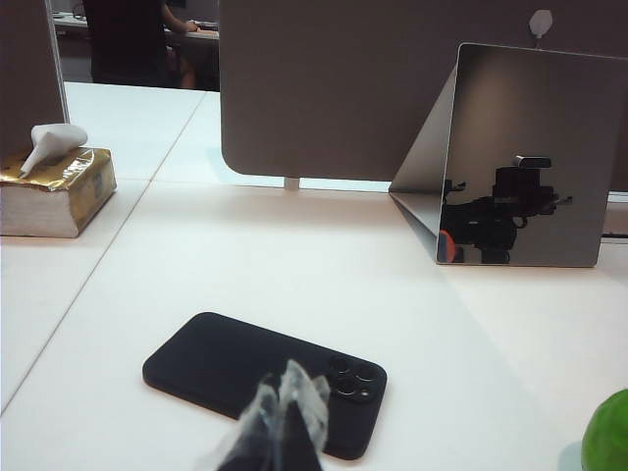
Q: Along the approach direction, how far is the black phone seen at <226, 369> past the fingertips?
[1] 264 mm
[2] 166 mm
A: 2
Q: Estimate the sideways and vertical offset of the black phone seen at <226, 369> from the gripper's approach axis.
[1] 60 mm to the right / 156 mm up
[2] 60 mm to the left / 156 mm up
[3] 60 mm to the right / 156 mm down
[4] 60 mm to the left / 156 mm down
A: 4
